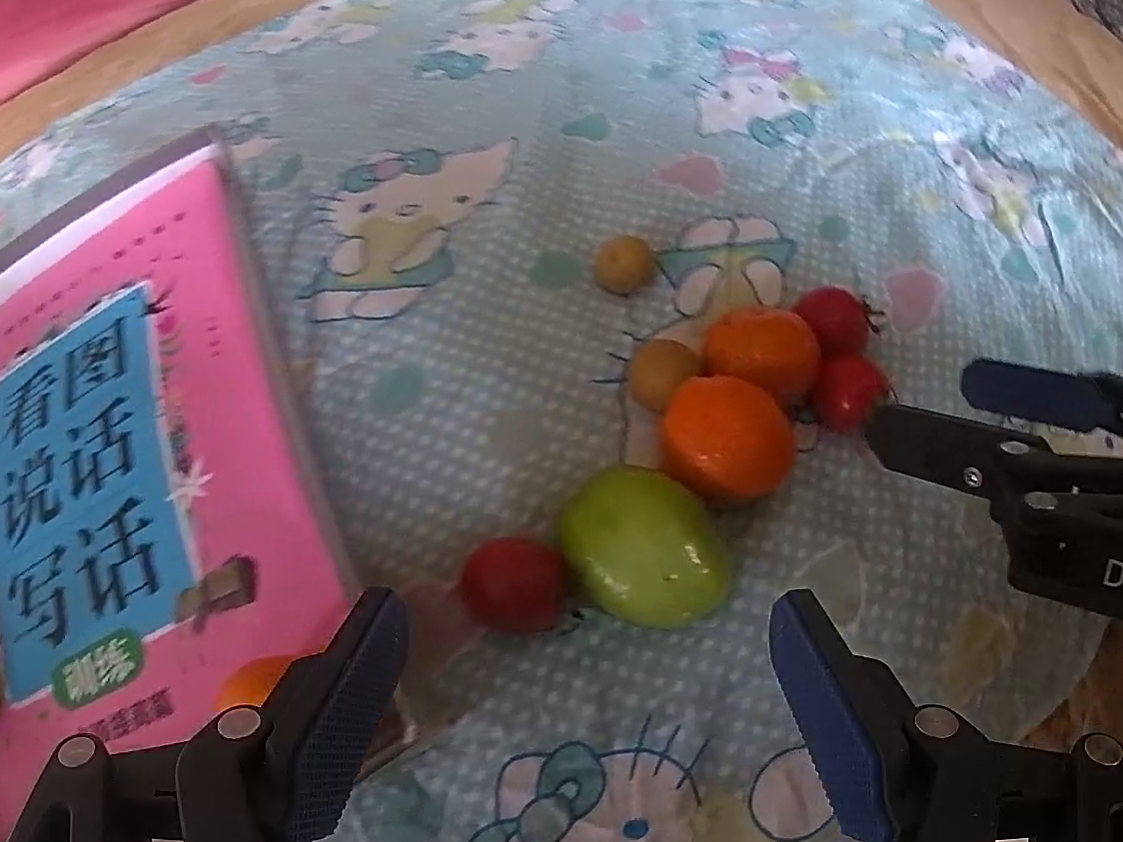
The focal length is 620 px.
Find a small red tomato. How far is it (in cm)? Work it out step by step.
Pixel: (516, 579)
Edge pixels: (459, 585), (567, 585)
Size in the image = 567 - 459 = 108 px
Real size ≈ 3.1 cm
Distance from the camera = focal length * real size / size in the image = 620 * 3.1 / 108 = 17.8 cm
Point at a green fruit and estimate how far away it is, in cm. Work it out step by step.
Pixel: (643, 547)
Edge pixels: (601, 472), (685, 624)
Size in the image = sqrt((685 - 601)^2 + (624 - 472)^2) = 174 px
Real size ≈ 5.0 cm
Distance from the camera = focal length * real size / size in the image = 620 * 5.0 / 174 = 17.8 cm
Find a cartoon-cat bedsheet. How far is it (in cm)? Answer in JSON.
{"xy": [620, 814], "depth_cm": 15.3}
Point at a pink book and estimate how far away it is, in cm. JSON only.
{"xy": [110, 516], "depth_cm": 17.6}
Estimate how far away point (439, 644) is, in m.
0.176
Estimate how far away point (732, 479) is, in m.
0.181
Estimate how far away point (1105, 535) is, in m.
0.084
